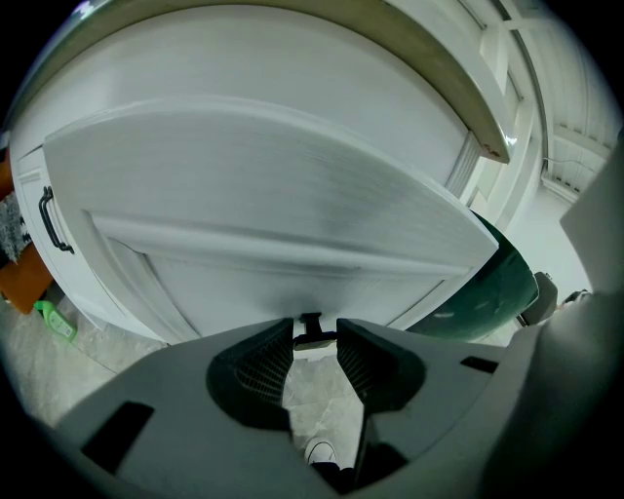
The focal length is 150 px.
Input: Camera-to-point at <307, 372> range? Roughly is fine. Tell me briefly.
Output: The point at <307, 372> sits 45 centimetres from the camera.
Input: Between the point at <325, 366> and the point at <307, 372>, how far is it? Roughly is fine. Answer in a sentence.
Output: The 3D distance between the point at <307, 372> and the point at <325, 366> comes to 7 centimetres.
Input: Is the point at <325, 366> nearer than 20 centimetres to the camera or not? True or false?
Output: False.
